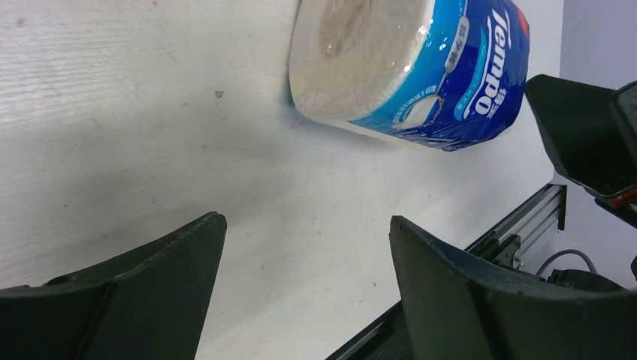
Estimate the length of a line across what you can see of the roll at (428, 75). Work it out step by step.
Real size ≈ 14.0 cm
Edges: (289, 75), (525, 75)
Size in pixels = 525 - 289 = 236 px
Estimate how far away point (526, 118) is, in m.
0.46
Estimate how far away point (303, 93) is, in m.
0.19
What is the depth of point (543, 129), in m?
0.22
